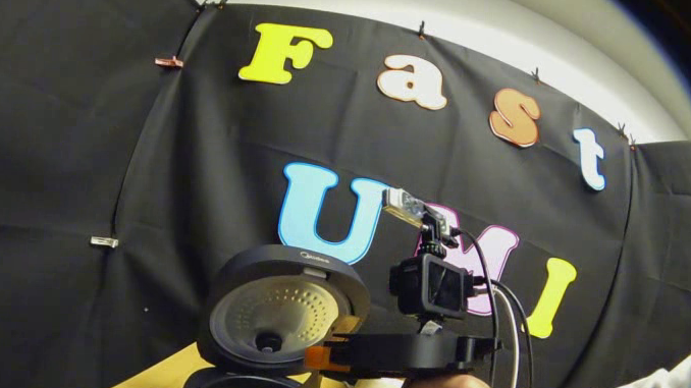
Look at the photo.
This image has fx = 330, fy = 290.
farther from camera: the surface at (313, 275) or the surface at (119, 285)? the surface at (119, 285)
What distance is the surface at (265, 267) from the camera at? roughly 37.6 cm
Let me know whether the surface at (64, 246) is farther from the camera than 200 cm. nope
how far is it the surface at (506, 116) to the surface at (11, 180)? roughly 150.6 cm
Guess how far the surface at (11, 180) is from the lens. roughly 48.1 cm
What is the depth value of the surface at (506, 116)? roughly 107.0 cm
